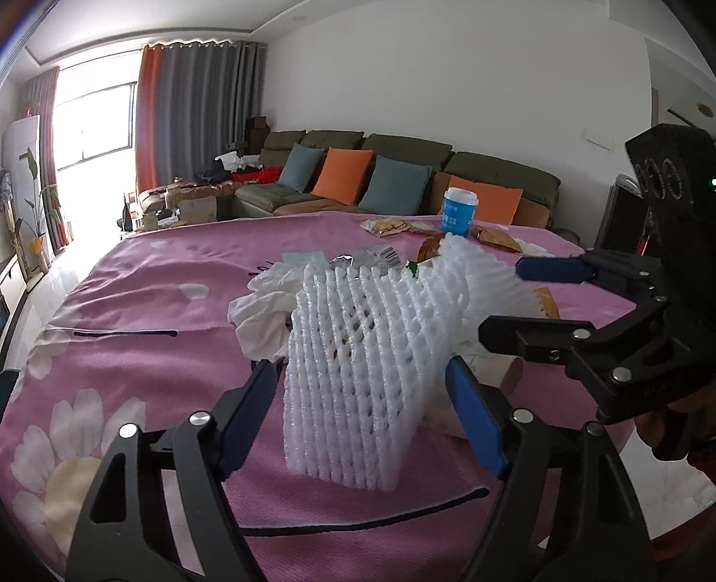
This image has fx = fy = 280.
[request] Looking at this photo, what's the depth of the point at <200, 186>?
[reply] Looks like 213 centimeters.
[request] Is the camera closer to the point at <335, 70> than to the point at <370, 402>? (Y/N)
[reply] N
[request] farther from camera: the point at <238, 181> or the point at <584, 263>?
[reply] The point at <238, 181>, I'd say.
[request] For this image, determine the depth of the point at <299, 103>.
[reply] The point at <299, 103> sits about 261 centimeters away.
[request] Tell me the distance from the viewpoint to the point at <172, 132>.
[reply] Around 245 centimeters.
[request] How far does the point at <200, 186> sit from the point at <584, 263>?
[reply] Just about 275 centimeters.
